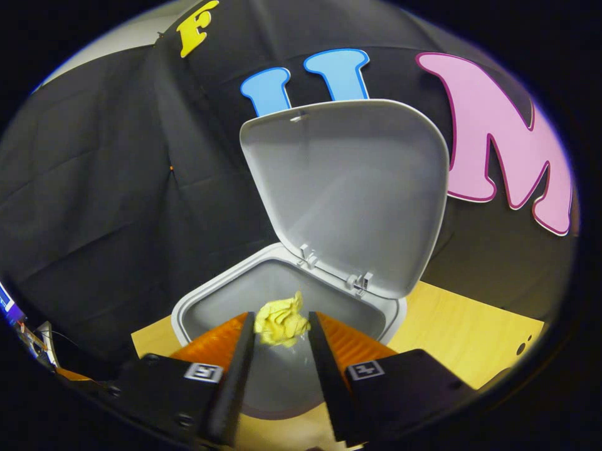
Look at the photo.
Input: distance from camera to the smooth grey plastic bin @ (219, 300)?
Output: Measured from the camera, the smooth grey plastic bin @ (219, 300) is 10 inches away.
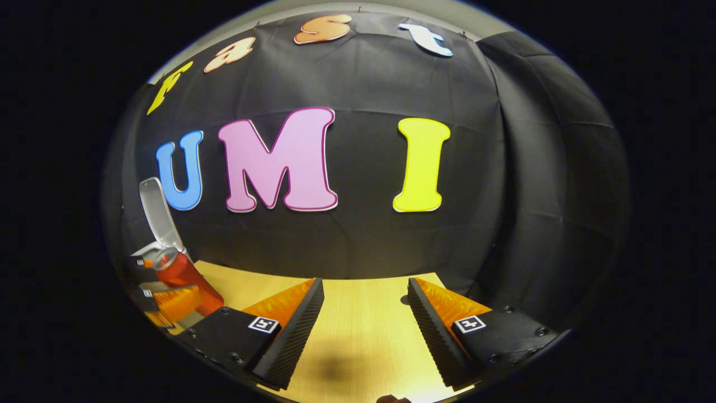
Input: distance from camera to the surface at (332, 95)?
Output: Measured from the camera, the surface at (332, 95) is 15 inches away.
